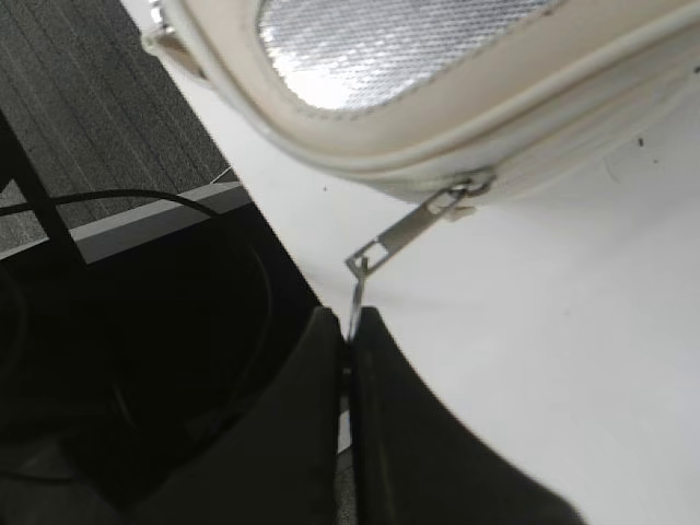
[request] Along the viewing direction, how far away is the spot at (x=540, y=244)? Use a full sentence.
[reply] The distance from the camera to the spot at (x=540, y=244) is 22.7 centimeters.
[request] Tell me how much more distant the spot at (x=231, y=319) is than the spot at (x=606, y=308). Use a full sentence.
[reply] Compared with the spot at (x=606, y=308), the spot at (x=231, y=319) is farther from the lens by 23.2 centimeters.
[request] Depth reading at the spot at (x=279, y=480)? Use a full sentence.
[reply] The spot at (x=279, y=480) appears at a camera distance of 6.2 centimeters.
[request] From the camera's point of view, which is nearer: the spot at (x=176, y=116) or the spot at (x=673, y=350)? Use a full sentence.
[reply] In the comparison between the spot at (x=176, y=116) and the spot at (x=673, y=350), the closer to the camera is the spot at (x=673, y=350).
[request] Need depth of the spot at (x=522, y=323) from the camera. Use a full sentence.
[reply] The distance between the camera and the spot at (x=522, y=323) comes out to 23.0 centimeters.
